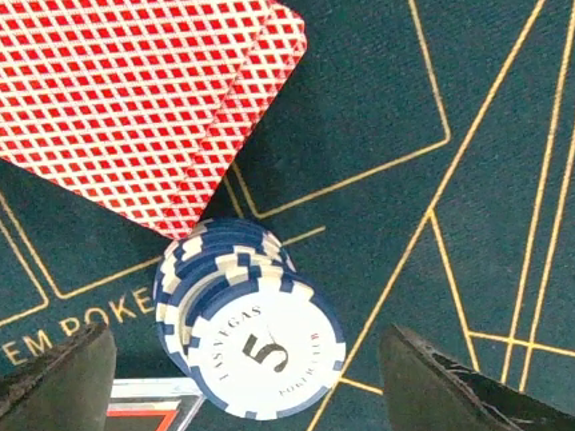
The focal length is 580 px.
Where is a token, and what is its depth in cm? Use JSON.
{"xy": [267, 350], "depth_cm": 14.5}
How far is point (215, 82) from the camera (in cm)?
13.7
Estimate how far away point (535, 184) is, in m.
0.169
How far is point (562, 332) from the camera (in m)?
0.189
